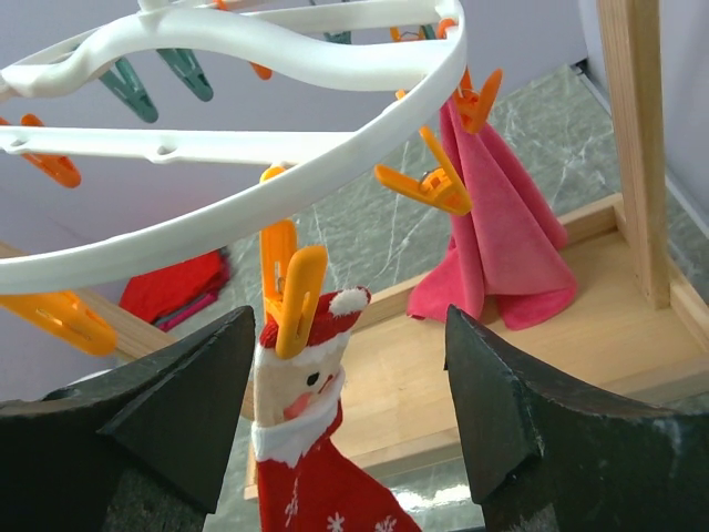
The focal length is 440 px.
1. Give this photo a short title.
Robot gripper beneath a clip hanger
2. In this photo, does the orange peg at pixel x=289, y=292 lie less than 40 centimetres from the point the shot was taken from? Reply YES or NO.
YES
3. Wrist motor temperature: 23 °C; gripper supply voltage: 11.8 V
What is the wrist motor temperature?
23 °C
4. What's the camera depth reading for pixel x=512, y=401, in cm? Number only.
7.9
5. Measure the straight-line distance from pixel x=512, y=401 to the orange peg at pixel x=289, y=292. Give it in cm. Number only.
9.8
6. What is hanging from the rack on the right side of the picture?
A pink cloth
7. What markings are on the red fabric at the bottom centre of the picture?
White snowflakes
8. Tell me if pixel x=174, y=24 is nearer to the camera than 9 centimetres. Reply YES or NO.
NO
